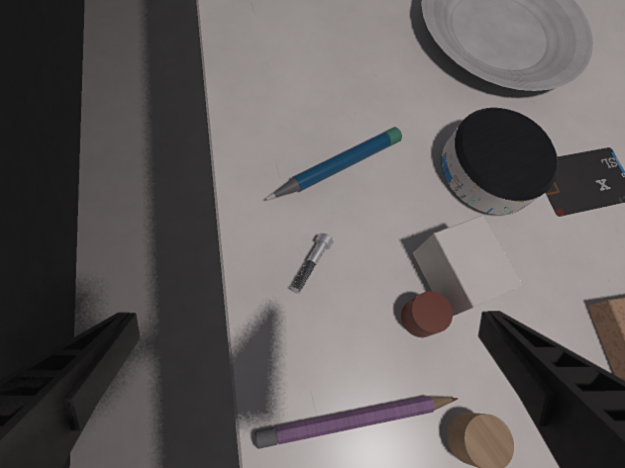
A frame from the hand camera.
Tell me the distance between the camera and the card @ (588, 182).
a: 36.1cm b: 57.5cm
a
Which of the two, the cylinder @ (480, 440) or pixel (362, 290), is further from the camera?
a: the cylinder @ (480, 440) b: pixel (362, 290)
b
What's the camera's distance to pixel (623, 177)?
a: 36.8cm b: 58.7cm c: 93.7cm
a
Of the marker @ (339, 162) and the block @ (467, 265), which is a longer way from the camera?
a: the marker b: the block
a
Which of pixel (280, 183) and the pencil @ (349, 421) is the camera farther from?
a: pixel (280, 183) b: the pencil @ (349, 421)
a
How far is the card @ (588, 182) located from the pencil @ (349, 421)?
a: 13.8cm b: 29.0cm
b
